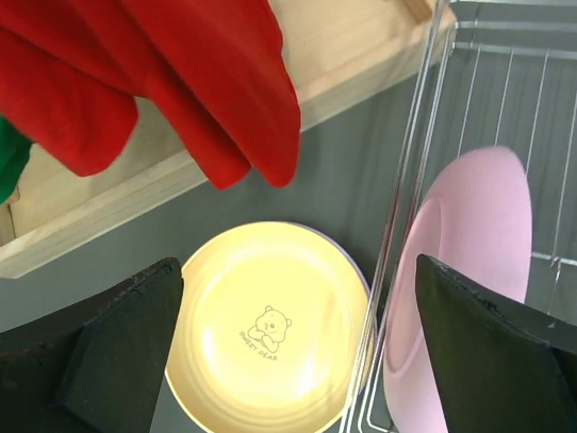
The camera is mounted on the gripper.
Query: Are the camera and pixel (x=277, y=196) separated by more than 30 in?
a) No
b) Yes
Result: a
Query: How much distance separates the camera from pixel (x=146, y=68)?
a) 9.0 in
b) 17.2 in
Result: a
Query: I'm trying to figure out if pixel (x=369, y=327) or pixel (x=137, y=400) is closer to the camera. Which?
a) pixel (x=369, y=327)
b) pixel (x=137, y=400)
Result: b
Query: What's the camera's distance to pixel (x=397, y=6)?
a) 28.3 in
b) 17.9 in
Result: b
Query: what is distance between pixel (x=137, y=400) and pixel (x=369, y=327)
a) 82.9 in
b) 42.1 in
c) 10.8 in
d) 21.3 in
Result: c
Query: Is pixel (x=31, y=393) out past 1 in from the camera?
a) Yes
b) No
Result: a
